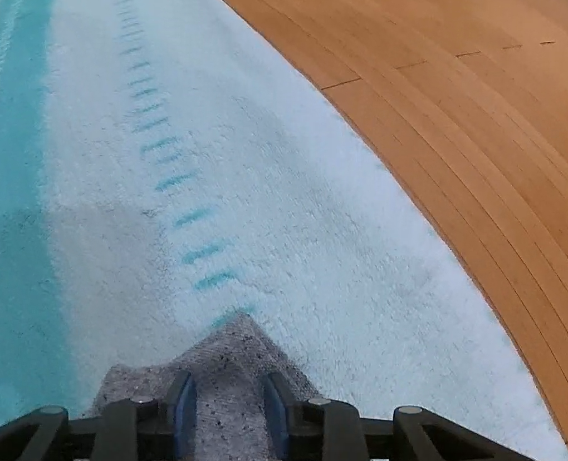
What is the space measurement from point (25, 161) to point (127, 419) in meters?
0.258

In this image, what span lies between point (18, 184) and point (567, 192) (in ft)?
2.779

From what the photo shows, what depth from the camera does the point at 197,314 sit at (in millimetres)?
192

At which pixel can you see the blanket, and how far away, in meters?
[87, 168], 0.250 meters

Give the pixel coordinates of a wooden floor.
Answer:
(499, 140)

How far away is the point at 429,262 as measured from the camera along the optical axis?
8.03 inches

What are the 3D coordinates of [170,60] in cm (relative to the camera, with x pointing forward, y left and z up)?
(31.3, 8.7, 14.1)

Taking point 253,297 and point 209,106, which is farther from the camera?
point 209,106

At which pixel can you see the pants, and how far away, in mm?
(229, 363), 157 mm

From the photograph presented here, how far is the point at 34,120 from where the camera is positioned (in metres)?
0.286

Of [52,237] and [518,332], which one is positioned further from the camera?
[518,332]

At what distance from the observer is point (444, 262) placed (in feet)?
0.669

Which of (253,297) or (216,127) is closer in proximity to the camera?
(253,297)

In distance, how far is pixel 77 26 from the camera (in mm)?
376

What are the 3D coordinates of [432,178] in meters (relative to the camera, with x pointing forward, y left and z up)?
(0.689, -0.257, 0.094)

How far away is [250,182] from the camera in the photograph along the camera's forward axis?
9.28 inches

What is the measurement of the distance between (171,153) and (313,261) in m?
0.114

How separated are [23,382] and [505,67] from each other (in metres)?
1.125

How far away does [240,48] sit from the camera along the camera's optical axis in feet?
1.039

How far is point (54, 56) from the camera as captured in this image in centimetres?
34.3
